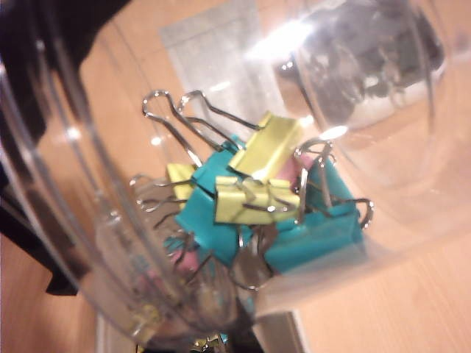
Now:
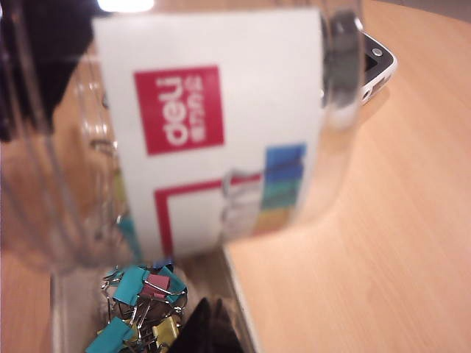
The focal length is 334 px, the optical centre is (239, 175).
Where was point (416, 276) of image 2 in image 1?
[466, 283]
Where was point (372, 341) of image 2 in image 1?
[416, 346]
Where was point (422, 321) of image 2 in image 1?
[470, 329]
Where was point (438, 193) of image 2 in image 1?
out of view
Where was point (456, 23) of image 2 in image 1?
out of view
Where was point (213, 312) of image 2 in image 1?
on the gripper
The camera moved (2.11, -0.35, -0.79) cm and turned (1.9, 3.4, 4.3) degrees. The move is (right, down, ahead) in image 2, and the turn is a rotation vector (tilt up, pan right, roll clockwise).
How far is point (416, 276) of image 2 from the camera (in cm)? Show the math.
In image 1: (466, 283)
Lens distortion: small
Without the rotation = (466, 283) rotated by (-1.9, -3.4, -4.3) degrees = (448, 275)
Shift in x = 448 - 416 = 32 px
Pixels from centre = 448 - 239 = 209 px
Depth = (focal length · move right - pixels from centre · move ahead) / shift = (334 · 2.11 - 209 · (-0.79)) / 32 = (704.74 - (-165.11)) / 32 = 869.85 / 32 = 27.2 cm
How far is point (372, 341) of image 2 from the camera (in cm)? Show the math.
In image 1: (416, 346)
Lens distortion: small
Without the rotation = (416, 346) rotated by (-1.9, -3.4, -4.3) degrees = (406, 342)
Shift in x = 406 - 372 = 34 px
Pixels from centre = 406 - 239 = 167 px
Depth = (focal length · move right - pixels from centre · move ahead) / shift = (334 · 2.11 - 167 · (-0.79)) / 34 = (704.74 - (-131.93)) / 34 = 836.67 / 34 = 24.6 cm
